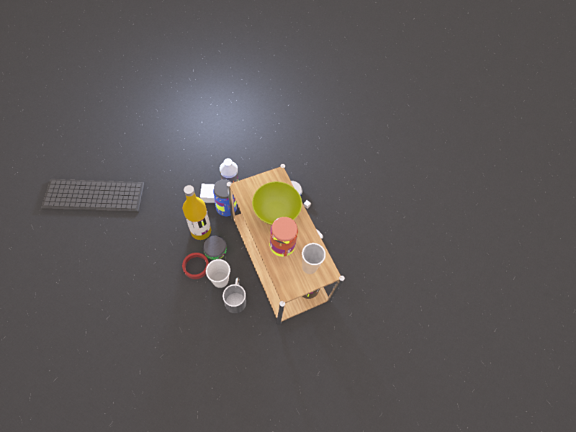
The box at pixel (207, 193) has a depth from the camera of 1.55 meters.
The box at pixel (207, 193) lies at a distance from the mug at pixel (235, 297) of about 0.42 meters.
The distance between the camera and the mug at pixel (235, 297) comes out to 1.41 meters.
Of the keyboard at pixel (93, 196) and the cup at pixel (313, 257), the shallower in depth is the cup.
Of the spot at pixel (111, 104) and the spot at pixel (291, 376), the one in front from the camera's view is the spot at pixel (291, 376).
